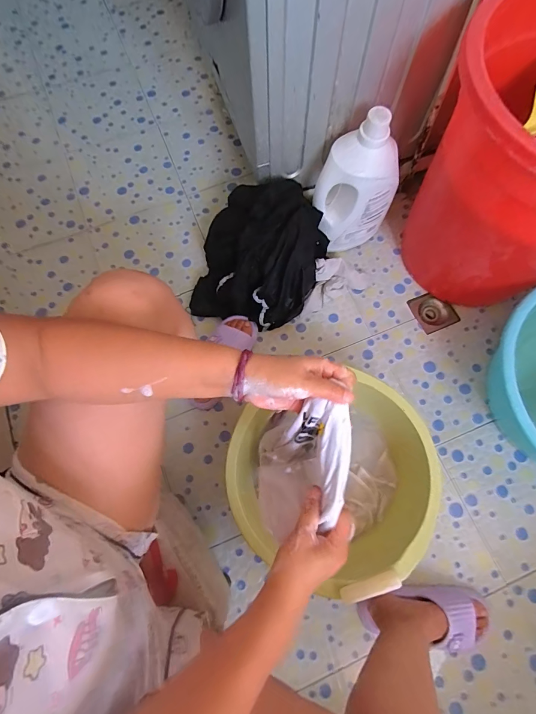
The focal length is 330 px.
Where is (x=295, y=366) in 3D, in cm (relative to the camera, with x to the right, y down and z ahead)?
(2.7, 0.9, 33.1)

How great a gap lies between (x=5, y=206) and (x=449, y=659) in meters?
1.575

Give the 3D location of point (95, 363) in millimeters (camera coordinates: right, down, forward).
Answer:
(-164, 7, 317)

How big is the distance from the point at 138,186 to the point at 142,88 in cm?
39.6

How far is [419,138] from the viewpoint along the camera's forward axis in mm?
799

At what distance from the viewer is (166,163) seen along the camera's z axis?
102.8 cm

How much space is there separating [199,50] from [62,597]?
1483 mm

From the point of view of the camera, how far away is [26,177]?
101.3 centimetres

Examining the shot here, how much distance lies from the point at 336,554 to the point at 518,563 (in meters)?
0.624

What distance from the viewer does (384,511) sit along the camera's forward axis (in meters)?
0.704

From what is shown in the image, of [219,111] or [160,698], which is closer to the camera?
[160,698]

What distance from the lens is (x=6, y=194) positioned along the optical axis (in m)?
0.986

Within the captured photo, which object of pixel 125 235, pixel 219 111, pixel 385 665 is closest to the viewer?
pixel 385 665

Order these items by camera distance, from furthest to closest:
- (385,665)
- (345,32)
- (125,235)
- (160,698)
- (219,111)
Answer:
(219,111) > (125,235) > (345,32) > (385,665) > (160,698)

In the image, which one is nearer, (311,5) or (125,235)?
(311,5)

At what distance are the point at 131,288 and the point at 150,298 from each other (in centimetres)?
2.3

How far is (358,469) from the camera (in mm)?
709

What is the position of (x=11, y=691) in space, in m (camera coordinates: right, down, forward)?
(-0.161, 0.210, 0.210)

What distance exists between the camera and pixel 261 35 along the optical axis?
52.8cm

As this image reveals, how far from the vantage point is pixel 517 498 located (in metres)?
0.735

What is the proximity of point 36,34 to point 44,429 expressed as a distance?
5.156 ft

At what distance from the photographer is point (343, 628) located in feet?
2.257
